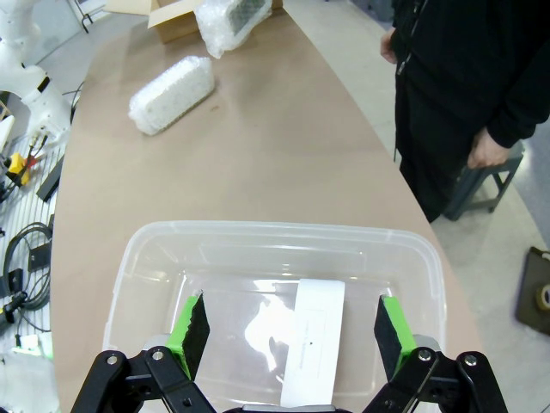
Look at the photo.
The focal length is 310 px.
the point at (197, 215) camera distance: 45 cm
the point at (189, 242) distance to camera: 35 cm
the point at (327, 310) range from camera: 29 cm
the point at (351, 21) depth: 220 cm
Euclidean distance the point at (351, 21) to the point at (327, 310): 261 cm
